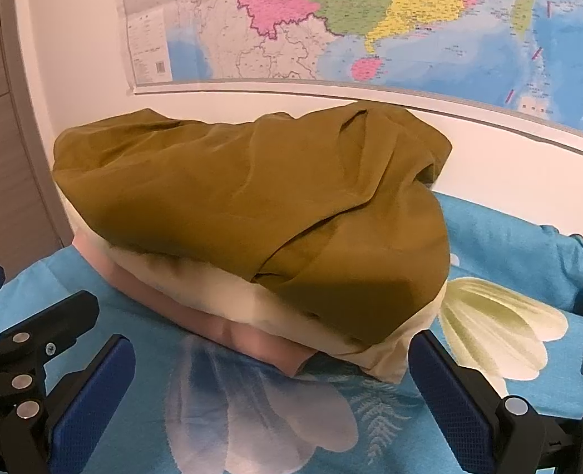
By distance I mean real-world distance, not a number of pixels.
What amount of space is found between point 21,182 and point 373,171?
136.1 centimetres

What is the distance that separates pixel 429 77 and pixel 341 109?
0.110m

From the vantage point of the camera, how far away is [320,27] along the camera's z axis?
0.354 meters

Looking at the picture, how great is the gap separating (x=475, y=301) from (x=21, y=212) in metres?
1.472

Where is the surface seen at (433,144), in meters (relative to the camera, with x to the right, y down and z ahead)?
(0.143, -0.092, 0.317)

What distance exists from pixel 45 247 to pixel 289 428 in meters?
1.440

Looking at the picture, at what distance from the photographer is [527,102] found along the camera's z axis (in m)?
0.260

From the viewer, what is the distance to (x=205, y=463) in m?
0.192

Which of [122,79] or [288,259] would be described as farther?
[122,79]

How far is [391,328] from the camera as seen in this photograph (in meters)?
0.199

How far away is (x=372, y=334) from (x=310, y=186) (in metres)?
0.107

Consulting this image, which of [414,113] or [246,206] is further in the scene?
[414,113]

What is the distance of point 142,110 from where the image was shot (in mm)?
497

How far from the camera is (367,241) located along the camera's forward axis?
0.710ft

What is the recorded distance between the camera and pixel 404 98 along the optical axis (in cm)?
34.1

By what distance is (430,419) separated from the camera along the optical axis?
0.683 ft

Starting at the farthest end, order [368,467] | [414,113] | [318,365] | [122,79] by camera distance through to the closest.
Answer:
[122,79]
[414,113]
[318,365]
[368,467]

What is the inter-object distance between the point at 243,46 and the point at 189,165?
0.864 ft

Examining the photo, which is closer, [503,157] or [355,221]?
[355,221]

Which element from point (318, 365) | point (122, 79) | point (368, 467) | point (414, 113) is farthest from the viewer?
point (122, 79)

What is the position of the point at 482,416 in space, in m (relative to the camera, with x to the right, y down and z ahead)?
(0.047, 0.043, 0.066)

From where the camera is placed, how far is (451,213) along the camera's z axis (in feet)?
1.154

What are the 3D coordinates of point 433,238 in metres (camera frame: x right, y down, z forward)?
(0.111, 0.001, 0.253)
